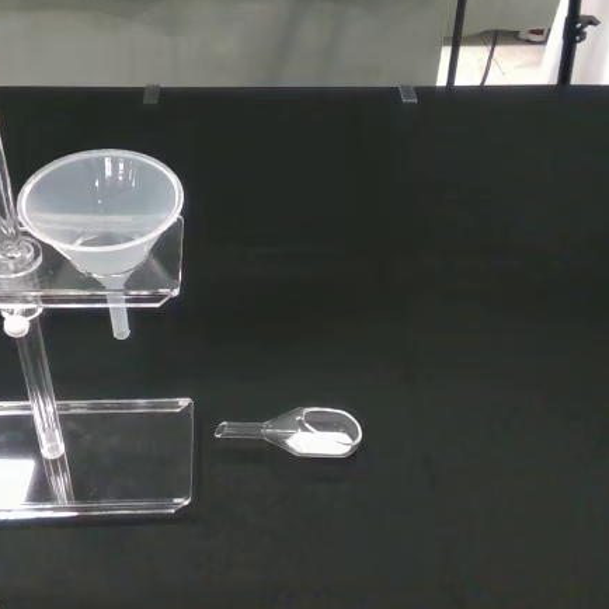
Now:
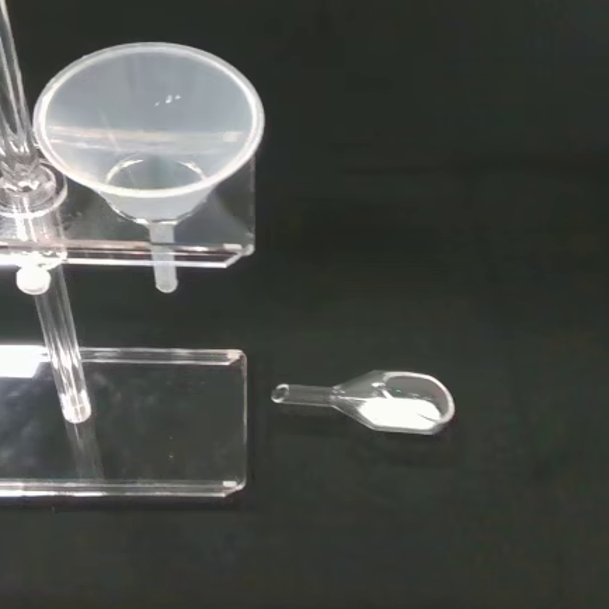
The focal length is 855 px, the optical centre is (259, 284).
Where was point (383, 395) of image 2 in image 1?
[307, 428]
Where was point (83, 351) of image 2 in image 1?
[60, 403]
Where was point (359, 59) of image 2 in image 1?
[294, 170]
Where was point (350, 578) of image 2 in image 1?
[275, 571]
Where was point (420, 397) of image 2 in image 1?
[336, 429]
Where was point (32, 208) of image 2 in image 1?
[16, 270]
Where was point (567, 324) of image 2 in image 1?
[460, 371]
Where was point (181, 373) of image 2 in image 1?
[140, 419]
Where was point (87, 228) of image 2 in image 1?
[57, 282]
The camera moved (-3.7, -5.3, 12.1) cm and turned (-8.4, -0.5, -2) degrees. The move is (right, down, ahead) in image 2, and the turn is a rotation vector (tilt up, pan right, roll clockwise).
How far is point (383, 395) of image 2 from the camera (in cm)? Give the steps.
Same point in image 1: (307, 428)
Lens distortion: small
Corrected for the turn = (307, 428) rotated by (8.4, 0.5, 2) degrees = (311, 303)
Disparity in y = 303 - 395 = -92 px
Pixels from centre = 303 - 284 = 19 px
Depth = (focal length * move down - pixels from centre * move ahead) / disparity = (855 * (-5.3) - 19 * 12.1) / (-92) = (-4531.5 - 229.9) / (-92) = -4761.4 / (-92) = 51.8 cm
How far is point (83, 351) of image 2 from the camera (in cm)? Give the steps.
Same point in image 1: (60, 403)
Lens distortion: small
Corrected for the turn = (60, 403) rotated by (8.4, 0.5, 2) degrees = (68, 270)
Disparity in y = 270 - 351 = -81 px
Pixels from centre = 270 - 284 = -14 px
Depth = (focal length * move down - pixels from centre * move ahead) / disparity = (855 * (-5.3) - (-14) * 12.1) / (-81) = (-4531.5 - (-169.4)) / (-81) = -4362.1 / (-81) = 53.9 cm
